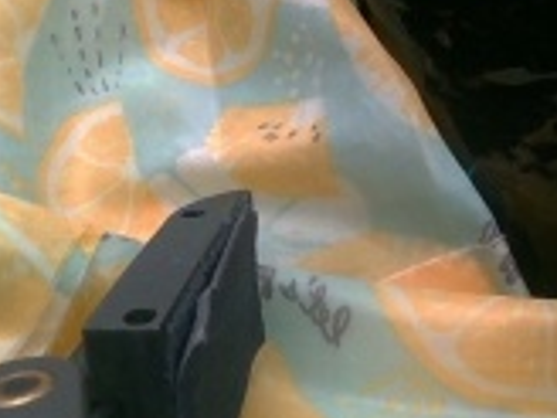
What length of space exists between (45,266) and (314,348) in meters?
0.036

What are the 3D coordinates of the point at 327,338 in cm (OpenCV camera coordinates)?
(0.6, 1.6, 9.3)

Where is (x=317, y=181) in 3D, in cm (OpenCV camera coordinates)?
(0.7, -0.4, 11.7)

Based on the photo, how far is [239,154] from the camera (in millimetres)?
113

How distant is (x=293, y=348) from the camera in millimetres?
95

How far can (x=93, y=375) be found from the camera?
0.071 metres

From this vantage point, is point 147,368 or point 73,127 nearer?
point 147,368

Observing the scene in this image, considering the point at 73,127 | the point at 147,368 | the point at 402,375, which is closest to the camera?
the point at 147,368

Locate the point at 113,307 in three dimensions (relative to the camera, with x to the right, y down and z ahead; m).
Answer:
(-0.016, 0.010, 0.074)

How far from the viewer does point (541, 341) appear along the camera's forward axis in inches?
3.49

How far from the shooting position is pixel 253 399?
0.300ft

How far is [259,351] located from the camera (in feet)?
0.315

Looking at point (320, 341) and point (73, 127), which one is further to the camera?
point (73, 127)

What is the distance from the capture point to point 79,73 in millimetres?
137

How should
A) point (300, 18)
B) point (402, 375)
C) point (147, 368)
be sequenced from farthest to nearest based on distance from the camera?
point (300, 18) > point (402, 375) > point (147, 368)

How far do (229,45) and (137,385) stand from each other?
0.246 feet

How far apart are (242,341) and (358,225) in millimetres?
37

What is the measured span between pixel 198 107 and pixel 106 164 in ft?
0.061

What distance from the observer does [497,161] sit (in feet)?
0.403

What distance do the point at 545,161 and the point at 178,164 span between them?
60 mm

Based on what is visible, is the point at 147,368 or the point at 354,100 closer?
the point at 147,368

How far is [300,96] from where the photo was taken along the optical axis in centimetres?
11.6

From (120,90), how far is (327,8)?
45mm
